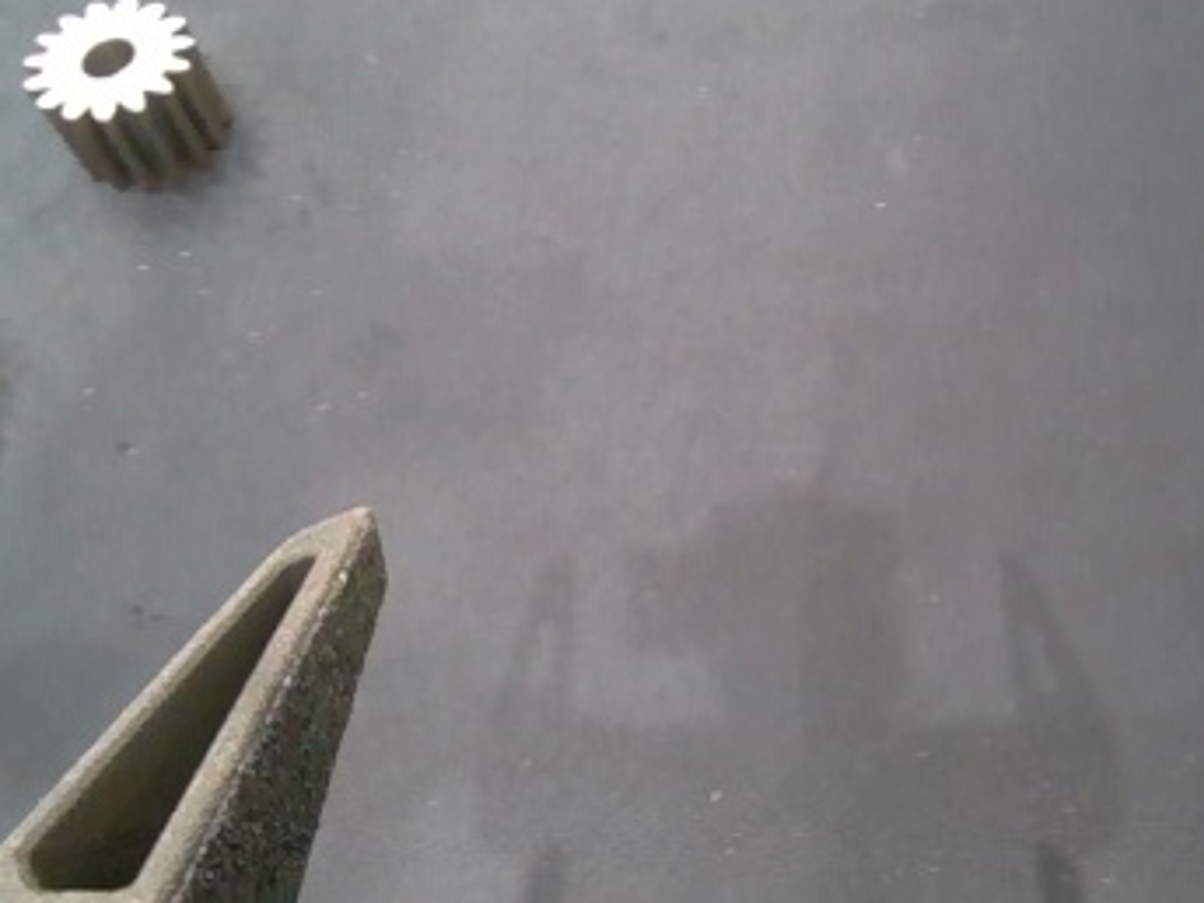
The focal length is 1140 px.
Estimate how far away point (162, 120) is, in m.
0.289
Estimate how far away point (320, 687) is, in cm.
10.5
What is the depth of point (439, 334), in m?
0.279
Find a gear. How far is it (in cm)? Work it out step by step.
Position in the image: (124, 89)
Edge pixels: (61, 128), (202, 58)
Size in the image = √((202 − 61)² + (128 − 58)²) = 157 px
Actual size ≈ 3.9 cm
Distance = focal length × actual size ÷ size in the image = 1140 × 3.9 ÷ 157 = 28.3 cm
